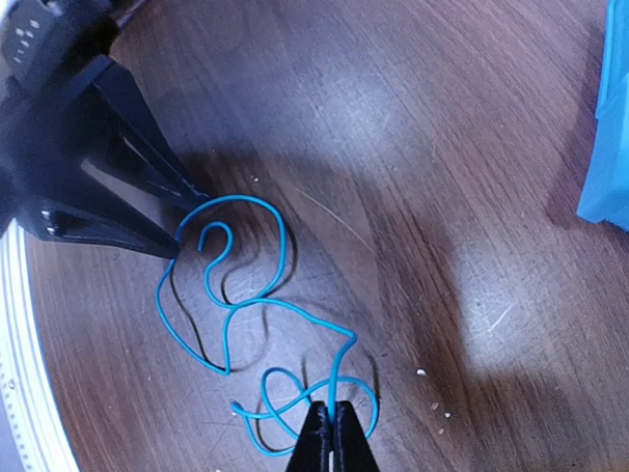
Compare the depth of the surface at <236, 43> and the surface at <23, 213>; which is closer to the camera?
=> The surface at <23, 213>.
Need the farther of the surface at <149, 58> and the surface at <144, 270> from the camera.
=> The surface at <149, 58>.
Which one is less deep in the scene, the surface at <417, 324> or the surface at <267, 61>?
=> The surface at <417, 324>.
